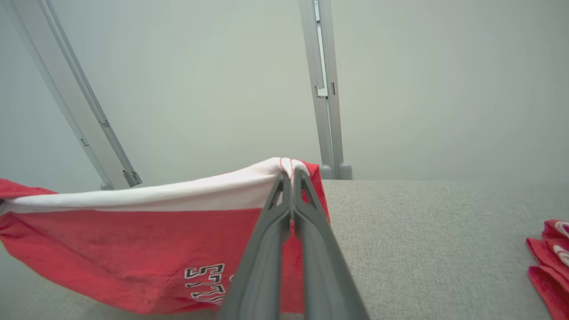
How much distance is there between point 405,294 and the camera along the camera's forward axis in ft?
0.67

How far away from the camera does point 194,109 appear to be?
2.660 ft

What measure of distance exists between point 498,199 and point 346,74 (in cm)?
44.0

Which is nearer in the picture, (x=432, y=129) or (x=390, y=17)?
(x=390, y=17)

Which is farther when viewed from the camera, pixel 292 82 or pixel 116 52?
pixel 116 52

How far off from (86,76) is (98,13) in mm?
297

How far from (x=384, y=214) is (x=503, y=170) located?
0.52 metres

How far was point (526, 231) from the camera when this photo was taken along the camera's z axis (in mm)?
238

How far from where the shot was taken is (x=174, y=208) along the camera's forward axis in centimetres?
13.6

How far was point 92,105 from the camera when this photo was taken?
0.94 m

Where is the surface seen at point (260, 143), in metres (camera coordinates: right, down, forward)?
(-0.086, -0.055, 0.787)

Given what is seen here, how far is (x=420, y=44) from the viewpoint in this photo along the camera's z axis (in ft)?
1.70

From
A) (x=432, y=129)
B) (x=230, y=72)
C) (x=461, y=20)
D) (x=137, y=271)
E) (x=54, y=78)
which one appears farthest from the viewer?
(x=54, y=78)

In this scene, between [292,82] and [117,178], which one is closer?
[292,82]

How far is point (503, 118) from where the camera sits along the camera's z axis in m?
0.53

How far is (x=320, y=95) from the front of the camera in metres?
0.65

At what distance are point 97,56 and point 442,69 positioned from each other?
1159 mm

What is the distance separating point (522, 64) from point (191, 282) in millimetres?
744

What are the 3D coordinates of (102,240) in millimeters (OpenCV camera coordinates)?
(-141, 63, 165)

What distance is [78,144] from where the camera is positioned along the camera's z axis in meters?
0.91

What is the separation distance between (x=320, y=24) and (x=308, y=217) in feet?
2.02

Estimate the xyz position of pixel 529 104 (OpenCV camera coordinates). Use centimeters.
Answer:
(58.0, -12.9, 49.4)

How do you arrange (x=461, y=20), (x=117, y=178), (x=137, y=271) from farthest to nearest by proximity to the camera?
(x=117, y=178) → (x=461, y=20) → (x=137, y=271)
